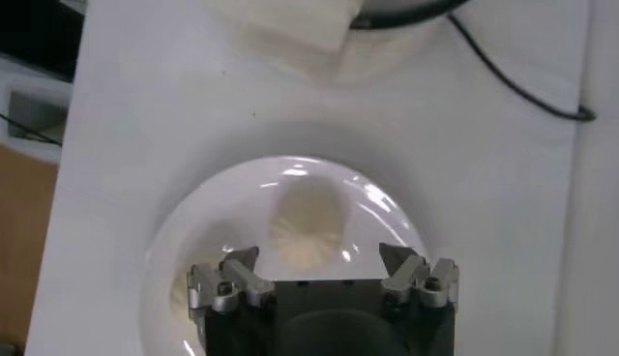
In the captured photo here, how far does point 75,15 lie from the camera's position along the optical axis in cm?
76.6

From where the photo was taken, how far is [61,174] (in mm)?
350

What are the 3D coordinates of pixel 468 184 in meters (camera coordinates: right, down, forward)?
(0.189, 0.000, 0.383)

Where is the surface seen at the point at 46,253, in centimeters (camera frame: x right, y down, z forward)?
(-28.9, 7.6, 34.4)

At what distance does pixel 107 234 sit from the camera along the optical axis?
0.350 meters

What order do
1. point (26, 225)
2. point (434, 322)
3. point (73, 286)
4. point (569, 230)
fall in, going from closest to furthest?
point (434, 322)
point (73, 286)
point (569, 230)
point (26, 225)

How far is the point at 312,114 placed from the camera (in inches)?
14.72

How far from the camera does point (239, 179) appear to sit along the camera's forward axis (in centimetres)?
34.3

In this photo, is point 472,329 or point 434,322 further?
point 472,329

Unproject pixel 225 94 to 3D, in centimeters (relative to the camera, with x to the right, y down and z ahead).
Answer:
(-9.9, -10.3, 36.8)

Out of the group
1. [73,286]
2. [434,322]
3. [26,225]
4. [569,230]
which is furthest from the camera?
[26,225]

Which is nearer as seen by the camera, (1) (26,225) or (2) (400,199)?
(2) (400,199)

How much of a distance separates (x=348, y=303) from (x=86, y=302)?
33.6 centimetres

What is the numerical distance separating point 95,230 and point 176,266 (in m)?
0.102

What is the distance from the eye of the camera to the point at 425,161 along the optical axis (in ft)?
1.249

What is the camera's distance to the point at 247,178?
0.344 m

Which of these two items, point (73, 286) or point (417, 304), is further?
point (73, 286)

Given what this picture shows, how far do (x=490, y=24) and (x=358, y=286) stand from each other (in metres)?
0.398

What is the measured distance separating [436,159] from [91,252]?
1.338 ft

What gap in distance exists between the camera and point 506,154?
1.274 ft

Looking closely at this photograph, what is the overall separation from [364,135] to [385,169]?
0.155ft

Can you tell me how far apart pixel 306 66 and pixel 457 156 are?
212mm

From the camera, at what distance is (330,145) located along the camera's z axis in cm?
37.3
